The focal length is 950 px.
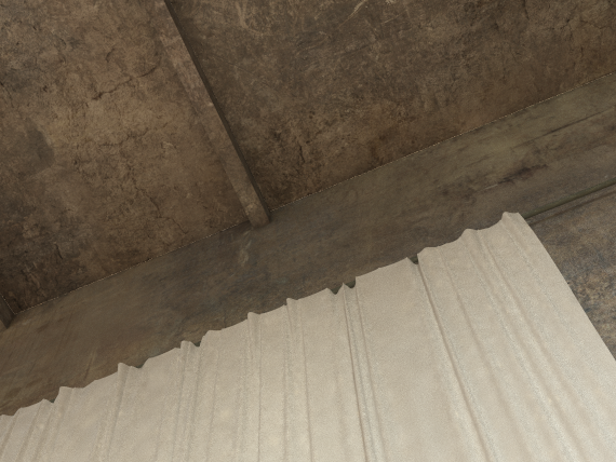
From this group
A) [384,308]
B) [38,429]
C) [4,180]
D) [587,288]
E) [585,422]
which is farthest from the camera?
[4,180]

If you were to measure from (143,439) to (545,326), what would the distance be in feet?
10.1

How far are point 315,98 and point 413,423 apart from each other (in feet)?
17.6

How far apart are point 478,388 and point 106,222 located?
6.08 m

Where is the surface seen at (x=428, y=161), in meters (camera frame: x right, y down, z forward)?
(1.29, -0.74, 10.33)

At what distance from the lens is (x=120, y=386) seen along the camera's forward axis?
7.99 meters

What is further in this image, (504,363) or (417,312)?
(417,312)

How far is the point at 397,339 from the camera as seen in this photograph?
6.86 metres

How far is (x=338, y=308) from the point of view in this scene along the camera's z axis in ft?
25.6

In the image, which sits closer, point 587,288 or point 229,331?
point 587,288

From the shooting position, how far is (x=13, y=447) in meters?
7.82

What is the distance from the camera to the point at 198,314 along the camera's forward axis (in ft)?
30.1

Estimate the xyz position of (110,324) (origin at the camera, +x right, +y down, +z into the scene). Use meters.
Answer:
(-1.99, 0.96, 9.84)

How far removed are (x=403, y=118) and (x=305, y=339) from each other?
12.9 ft

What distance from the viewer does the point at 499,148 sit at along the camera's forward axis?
985 centimetres

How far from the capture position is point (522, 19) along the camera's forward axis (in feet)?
33.6

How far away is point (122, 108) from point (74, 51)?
2.32 feet

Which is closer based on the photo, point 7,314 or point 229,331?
point 229,331

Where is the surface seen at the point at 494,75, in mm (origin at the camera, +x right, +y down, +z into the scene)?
(2012, -1666, 10451)

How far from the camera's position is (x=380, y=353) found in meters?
6.80

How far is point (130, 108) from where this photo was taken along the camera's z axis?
10.5 meters

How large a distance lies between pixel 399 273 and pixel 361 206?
2205 millimetres

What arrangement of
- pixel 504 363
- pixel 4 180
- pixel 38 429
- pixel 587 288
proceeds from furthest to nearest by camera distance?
pixel 4 180 > pixel 38 429 > pixel 587 288 > pixel 504 363
